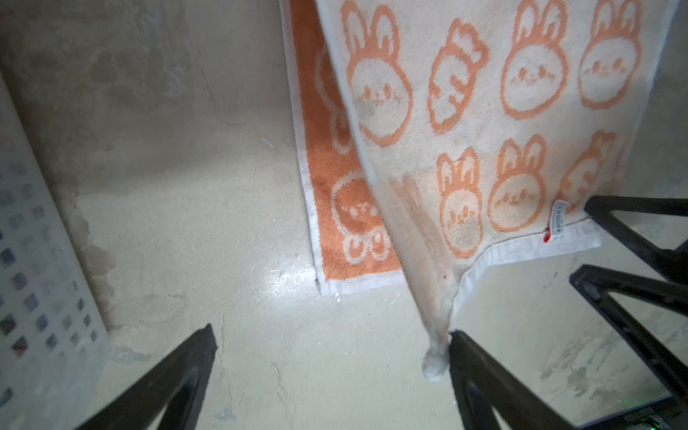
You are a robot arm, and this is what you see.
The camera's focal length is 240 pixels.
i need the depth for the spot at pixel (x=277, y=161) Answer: 6.1 inches
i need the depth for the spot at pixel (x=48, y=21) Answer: 4.6 inches
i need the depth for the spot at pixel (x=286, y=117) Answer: 5.8 inches
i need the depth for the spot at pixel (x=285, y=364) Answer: 7.9 inches
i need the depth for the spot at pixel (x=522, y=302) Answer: 8.8 inches
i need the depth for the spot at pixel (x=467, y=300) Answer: 8.3 inches
